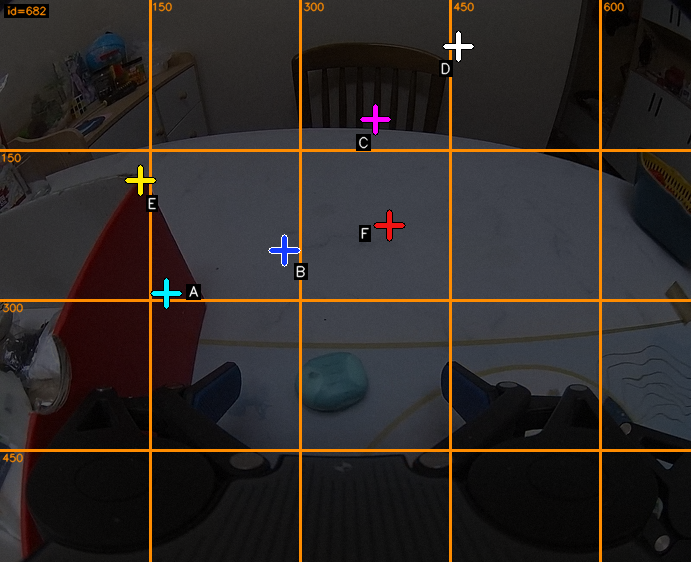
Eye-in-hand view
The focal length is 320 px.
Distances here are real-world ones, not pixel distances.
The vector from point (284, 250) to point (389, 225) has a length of 0.090 meters.
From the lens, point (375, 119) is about 0.931 meters away.
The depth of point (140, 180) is 0.129 meters.
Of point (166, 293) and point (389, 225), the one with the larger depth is point (389, 225).
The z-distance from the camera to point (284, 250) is 0.249 meters.
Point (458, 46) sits 0.763 meters from the camera.
